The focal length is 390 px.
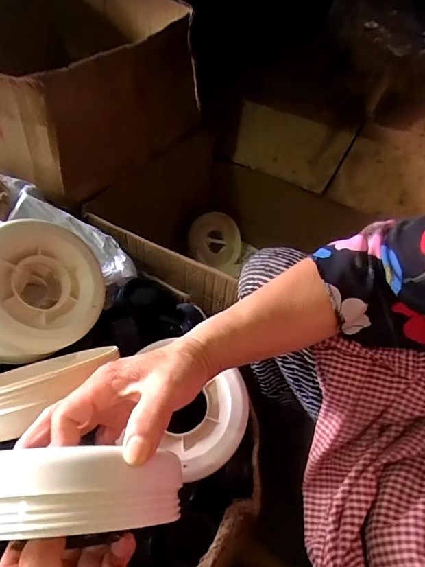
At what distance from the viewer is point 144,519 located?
232 millimetres

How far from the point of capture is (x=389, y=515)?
0.335 meters

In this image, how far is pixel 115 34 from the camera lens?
3.692ft

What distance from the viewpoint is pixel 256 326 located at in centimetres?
33.7

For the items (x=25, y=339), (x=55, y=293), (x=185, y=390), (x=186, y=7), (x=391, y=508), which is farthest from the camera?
(x=186, y=7)

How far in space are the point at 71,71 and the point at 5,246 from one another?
0.337 meters

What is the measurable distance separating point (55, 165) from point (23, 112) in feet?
0.305

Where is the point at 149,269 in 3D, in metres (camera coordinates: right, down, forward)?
(-0.113, -0.025, 0.697)

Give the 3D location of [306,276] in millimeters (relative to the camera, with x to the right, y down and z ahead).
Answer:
(88, -6, 362)

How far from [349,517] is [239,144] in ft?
3.265

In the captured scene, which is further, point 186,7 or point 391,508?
point 186,7

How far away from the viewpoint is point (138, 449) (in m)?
0.236

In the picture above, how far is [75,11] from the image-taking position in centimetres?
110.7

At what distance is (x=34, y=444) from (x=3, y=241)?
0.867ft

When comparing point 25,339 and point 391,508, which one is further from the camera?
point 25,339

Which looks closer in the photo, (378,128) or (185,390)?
(185,390)

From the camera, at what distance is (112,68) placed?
2.171 ft

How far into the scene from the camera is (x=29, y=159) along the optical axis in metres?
0.671

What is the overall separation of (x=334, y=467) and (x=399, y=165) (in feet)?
2.287

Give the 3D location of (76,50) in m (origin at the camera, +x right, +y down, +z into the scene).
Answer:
(-0.416, -0.712, 1.186)

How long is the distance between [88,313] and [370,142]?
0.737 metres

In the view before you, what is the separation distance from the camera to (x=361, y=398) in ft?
1.294

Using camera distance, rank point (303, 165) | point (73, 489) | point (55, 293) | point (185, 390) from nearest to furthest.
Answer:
point (73, 489), point (185, 390), point (55, 293), point (303, 165)
